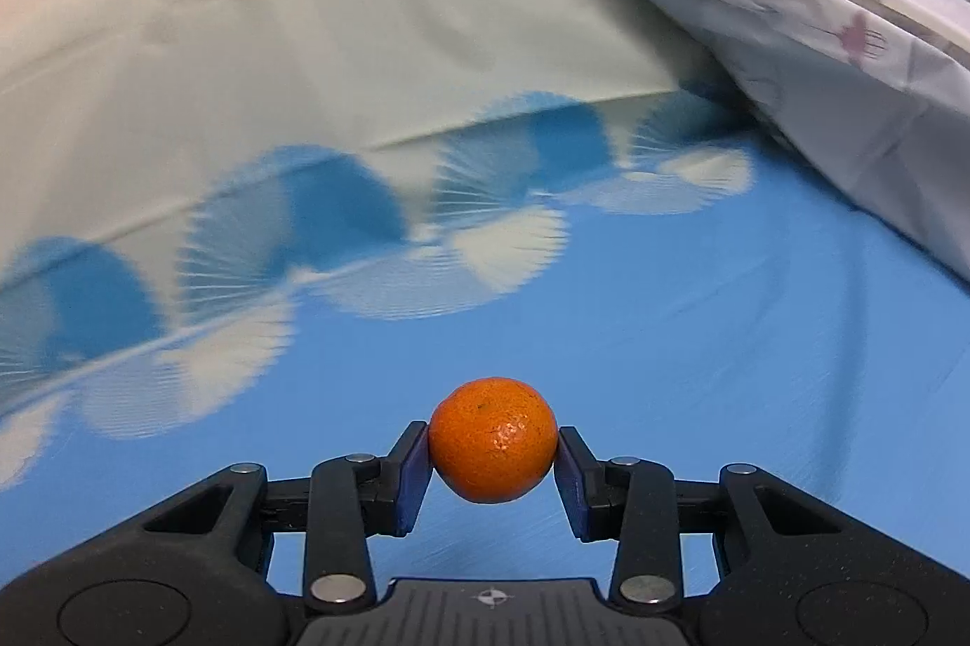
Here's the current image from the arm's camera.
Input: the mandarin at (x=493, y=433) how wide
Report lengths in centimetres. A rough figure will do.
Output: ~3 cm.
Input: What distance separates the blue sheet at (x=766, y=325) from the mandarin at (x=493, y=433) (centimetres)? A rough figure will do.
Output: ~33 cm.
